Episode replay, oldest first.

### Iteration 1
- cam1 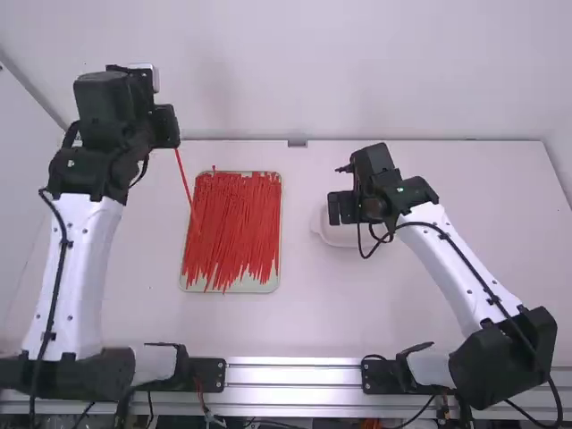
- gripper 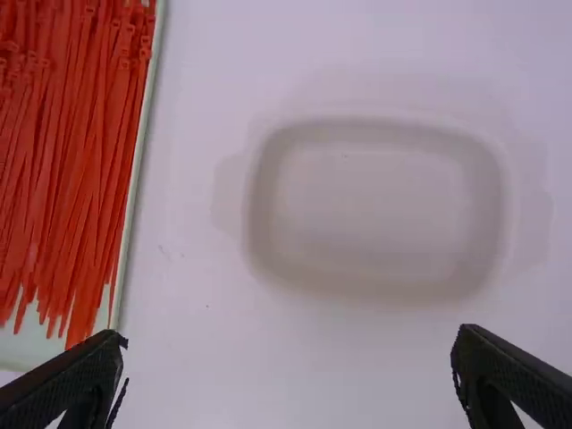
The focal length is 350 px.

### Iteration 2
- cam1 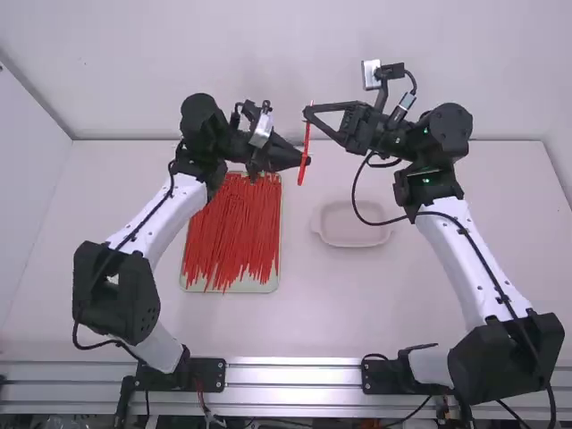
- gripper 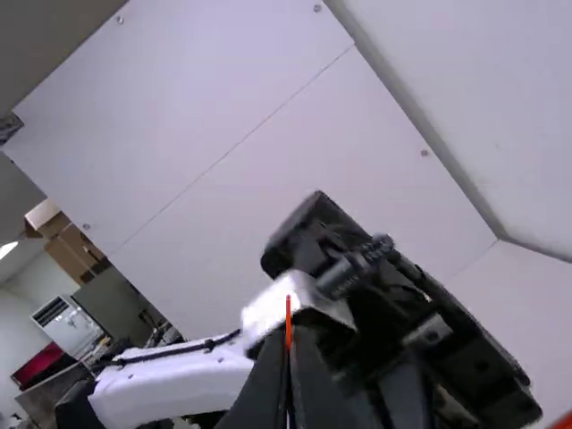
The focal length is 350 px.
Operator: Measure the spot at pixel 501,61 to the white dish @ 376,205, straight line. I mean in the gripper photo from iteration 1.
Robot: 154 mm.
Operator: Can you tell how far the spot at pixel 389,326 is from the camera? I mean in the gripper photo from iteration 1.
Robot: 286 mm.
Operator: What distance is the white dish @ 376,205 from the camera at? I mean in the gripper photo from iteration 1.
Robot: 287 mm.
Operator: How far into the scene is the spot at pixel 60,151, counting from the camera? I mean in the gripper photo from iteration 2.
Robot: 801 mm.
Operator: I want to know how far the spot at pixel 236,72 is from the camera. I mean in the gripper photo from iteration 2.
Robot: 795 mm.
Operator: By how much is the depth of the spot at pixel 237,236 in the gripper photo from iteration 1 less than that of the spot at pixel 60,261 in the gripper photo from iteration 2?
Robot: 2315 mm.
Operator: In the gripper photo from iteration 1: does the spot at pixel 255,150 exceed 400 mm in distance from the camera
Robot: No.
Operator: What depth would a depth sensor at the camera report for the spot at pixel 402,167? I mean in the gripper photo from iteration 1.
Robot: 285 mm.
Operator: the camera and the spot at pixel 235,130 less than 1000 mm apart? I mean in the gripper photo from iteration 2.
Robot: Yes.
